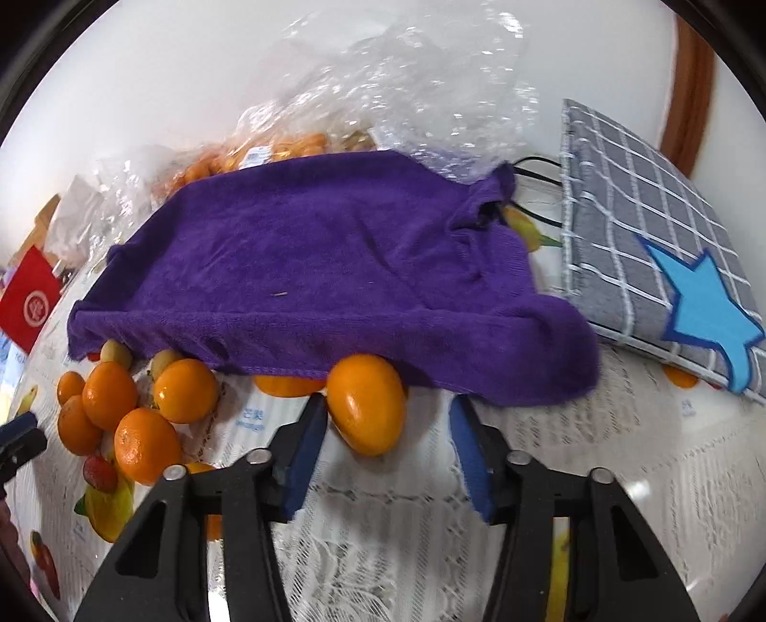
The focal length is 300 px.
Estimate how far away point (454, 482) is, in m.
0.106
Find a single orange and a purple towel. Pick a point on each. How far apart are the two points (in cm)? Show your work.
Single orange: at (366, 404), depth ≈ 10.5 cm
Purple towel: at (310, 267), depth ≈ 18.7 cm
Offset across the image ≈ 8.0 cm
Depth offset = 18.7 − 10.5 = 8.2 cm
Total distance = √(offset across the image² + depth offset²) = √(8.0² + 8.2²) = 11.5 cm
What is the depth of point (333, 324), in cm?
11.6
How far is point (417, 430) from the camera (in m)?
0.123
